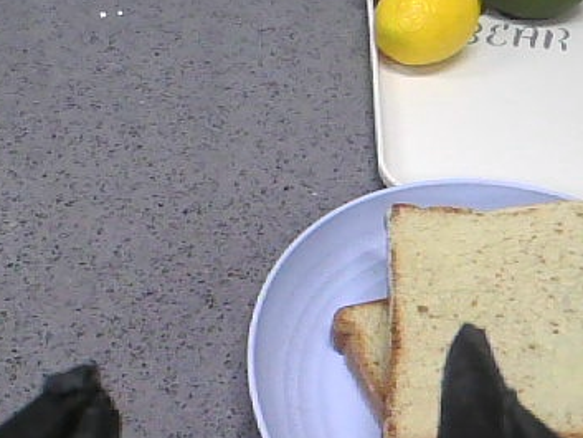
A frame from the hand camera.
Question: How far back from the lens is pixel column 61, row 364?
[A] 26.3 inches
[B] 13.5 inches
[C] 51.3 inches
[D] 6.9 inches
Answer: [B]

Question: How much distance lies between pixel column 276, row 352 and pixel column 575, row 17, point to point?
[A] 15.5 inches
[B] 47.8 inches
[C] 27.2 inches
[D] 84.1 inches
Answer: [A]

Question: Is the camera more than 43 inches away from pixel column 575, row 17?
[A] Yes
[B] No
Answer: [B]

